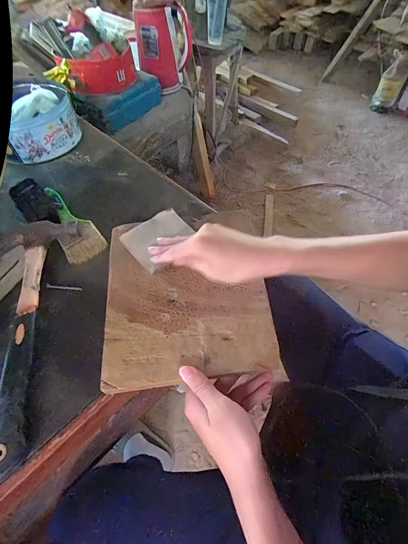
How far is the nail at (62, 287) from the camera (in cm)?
39.6
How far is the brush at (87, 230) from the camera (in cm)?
46.5
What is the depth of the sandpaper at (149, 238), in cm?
41.7
